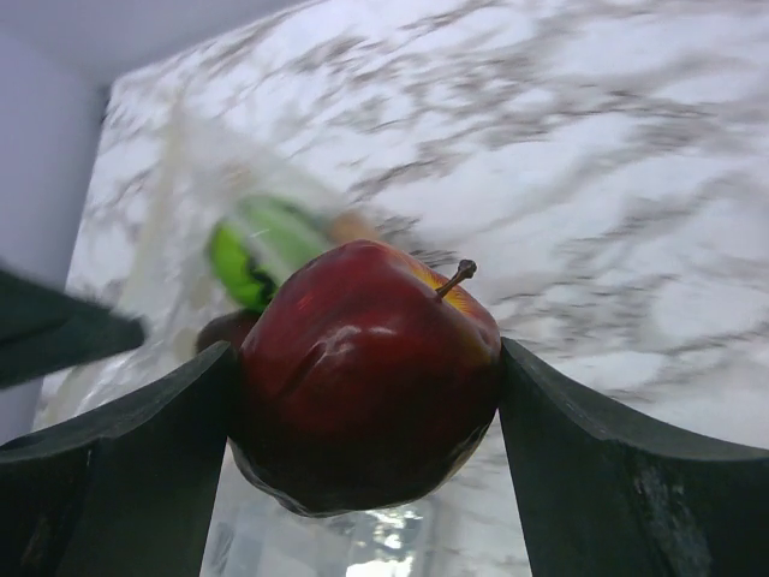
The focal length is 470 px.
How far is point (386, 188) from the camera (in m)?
0.437
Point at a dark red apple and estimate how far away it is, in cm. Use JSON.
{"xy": [369, 399], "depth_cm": 11.2}
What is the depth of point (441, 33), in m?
0.454
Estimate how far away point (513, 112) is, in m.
0.399
